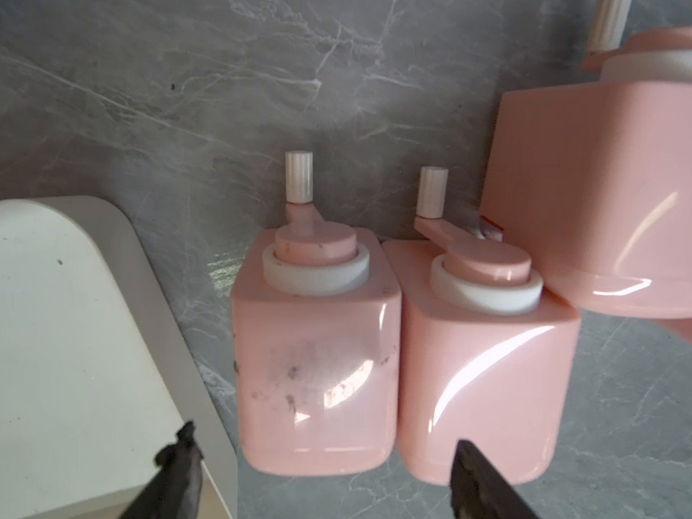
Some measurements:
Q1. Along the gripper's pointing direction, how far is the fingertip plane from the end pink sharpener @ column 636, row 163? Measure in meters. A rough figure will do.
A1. about 0.04 metres

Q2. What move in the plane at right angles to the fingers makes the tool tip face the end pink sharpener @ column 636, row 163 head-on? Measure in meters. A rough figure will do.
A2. right 0.08 metres, then up 0.06 metres

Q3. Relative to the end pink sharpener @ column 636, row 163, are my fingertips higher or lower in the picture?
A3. lower

